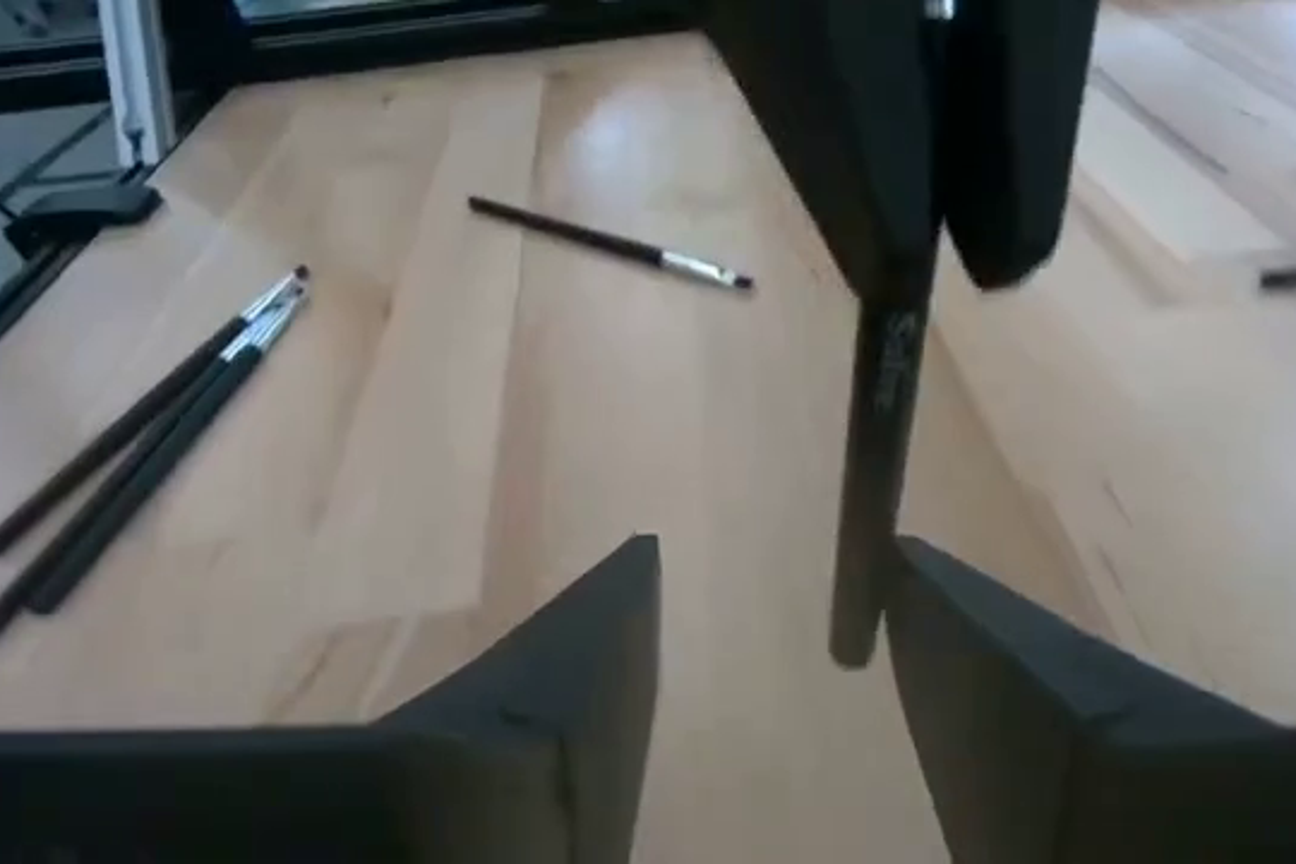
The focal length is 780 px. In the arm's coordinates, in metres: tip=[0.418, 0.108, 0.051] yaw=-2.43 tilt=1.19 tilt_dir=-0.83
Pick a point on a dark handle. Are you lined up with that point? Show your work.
Dark handle: pixel (188, 428)
Going straight down, the gripper lands at: (788, 774)
Offset right in the picture ≈ -0.177 m
Offset up in the picture ≈ 0.112 m
Picture right, in the arm's axes = (cos(yaw), sin(yaw)) = (cos(-2.43), sin(-2.43)) = (-0.757, -0.653)
Picture up, in the arm's axes = (-sin(yaw), cos(yaw)) = (0.653, -0.757)
Move = offset right × picture right + offset up × picture up = -0.177 × (-0.757, -0.653) + 0.112 × (0.653, -0.757) = (0.207, 0.031) m
New position = tip + move = (0.418, 0.108) + (0.207, 0.031) = (0.625, 0.139) m
Distance to move = √(0.207² + 0.031²) = 0.209 m
Lined up (within 0.02 m)? 0.209 ≥ 0.02, so no
